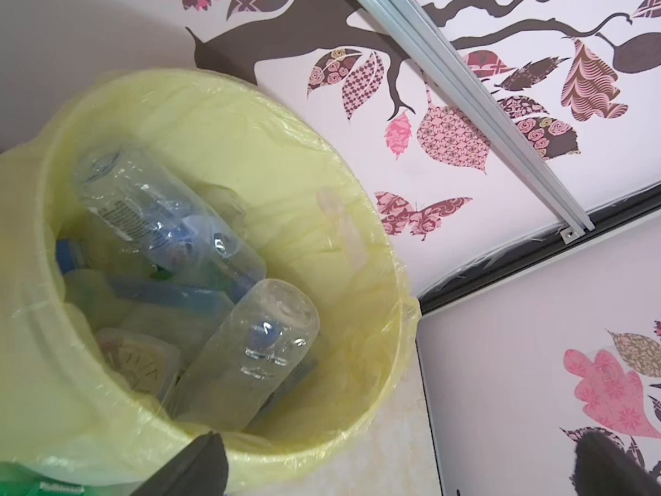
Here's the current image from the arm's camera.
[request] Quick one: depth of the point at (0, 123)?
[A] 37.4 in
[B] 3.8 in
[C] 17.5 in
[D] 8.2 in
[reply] C
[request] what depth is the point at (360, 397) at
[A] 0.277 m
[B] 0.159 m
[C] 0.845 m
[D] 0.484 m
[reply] A
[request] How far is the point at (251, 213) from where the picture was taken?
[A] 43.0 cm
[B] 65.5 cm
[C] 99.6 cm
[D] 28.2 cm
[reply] A
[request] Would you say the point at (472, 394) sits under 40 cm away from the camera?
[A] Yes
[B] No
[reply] B
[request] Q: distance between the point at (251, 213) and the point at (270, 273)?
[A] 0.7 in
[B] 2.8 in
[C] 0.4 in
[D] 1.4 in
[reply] B
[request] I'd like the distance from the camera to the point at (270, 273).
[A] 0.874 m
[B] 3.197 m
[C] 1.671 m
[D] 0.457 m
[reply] D
